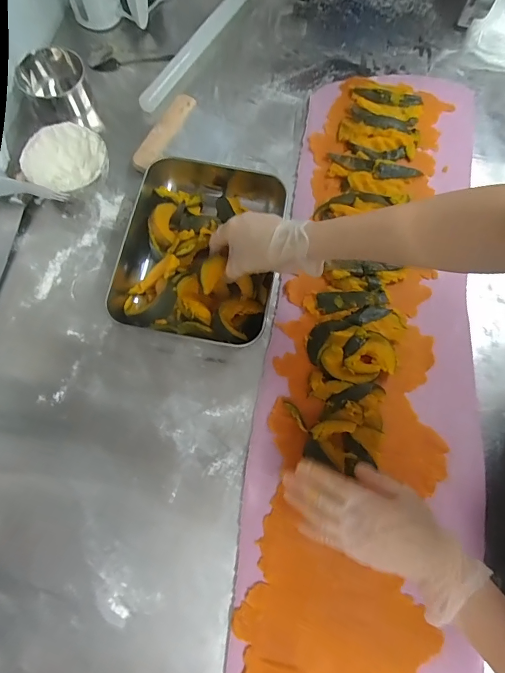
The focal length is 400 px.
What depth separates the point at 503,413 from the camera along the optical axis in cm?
50.5

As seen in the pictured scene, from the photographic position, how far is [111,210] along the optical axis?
56.4 cm

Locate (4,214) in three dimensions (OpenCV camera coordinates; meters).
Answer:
(-0.341, -0.168, 0.544)

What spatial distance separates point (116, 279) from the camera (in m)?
0.517

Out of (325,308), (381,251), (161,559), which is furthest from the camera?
(325,308)

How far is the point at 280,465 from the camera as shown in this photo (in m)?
0.469

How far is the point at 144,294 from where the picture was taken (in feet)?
1.721

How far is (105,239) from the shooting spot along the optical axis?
0.555 metres

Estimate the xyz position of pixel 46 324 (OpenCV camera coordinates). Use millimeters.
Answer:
(-267, -16, 513)

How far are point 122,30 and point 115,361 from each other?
23.48 inches

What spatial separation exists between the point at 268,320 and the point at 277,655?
0.372m

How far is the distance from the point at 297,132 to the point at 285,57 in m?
0.151

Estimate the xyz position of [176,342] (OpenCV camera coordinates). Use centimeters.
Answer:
(-9.9, 0.8, 51.4)

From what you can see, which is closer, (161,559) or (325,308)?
(161,559)

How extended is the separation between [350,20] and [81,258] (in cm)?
63.5

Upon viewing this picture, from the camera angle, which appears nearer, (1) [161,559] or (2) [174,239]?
(1) [161,559]

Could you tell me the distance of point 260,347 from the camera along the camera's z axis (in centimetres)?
51.8

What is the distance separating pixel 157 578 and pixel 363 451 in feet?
0.885

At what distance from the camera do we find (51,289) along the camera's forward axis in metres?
0.526

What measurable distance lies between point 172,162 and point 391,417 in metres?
0.445

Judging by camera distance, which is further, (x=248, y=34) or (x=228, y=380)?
(x=248, y=34)

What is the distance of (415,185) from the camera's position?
59.3 centimetres

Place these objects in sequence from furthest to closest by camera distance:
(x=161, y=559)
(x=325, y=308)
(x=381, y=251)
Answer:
(x=325, y=308) → (x=161, y=559) → (x=381, y=251)
